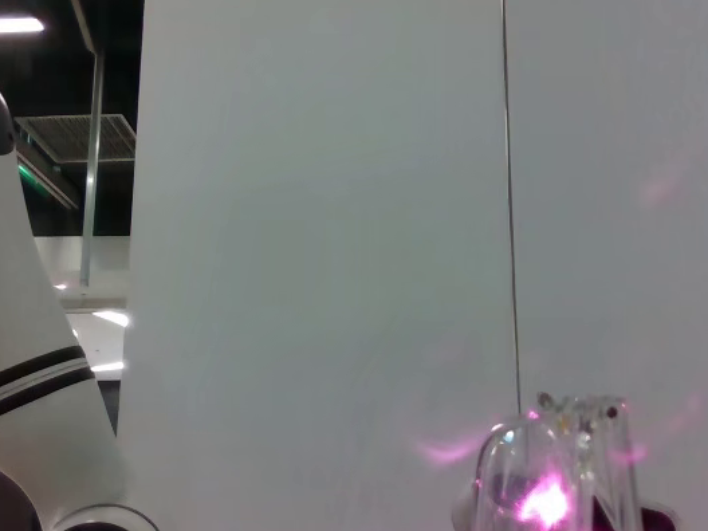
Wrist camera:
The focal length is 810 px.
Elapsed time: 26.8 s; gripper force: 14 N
Check which of the point at (110, 120) and the point at (436, 197) is farther from the camera. Return JSON.
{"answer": "point at (110, 120)"}

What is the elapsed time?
26.8 s

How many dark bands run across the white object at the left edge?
Two dark bands.

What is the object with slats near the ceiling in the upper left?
It looks like a rectangular ceiling vent or grille.

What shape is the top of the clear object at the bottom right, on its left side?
It is rounded, like a dome.

